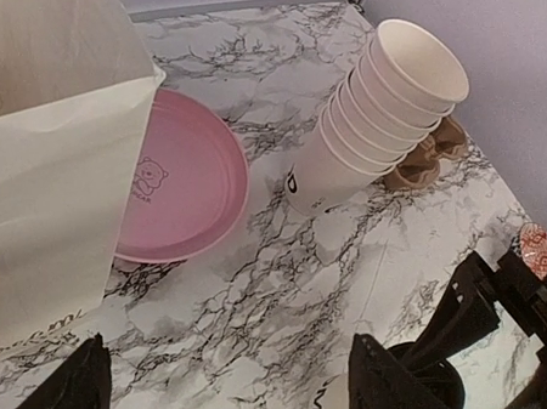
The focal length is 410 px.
Q: Suppose you stand behind the camera facing the same way. Which shoulder, left or right, is the paper cup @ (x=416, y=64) farther from?
A: Left.
Q: If you guide a person facing the camera toward the paper cup by clock directions, with 12 straight ahead, is it closer to 3 o'clock or 9 o'clock?
A: 9 o'clock.
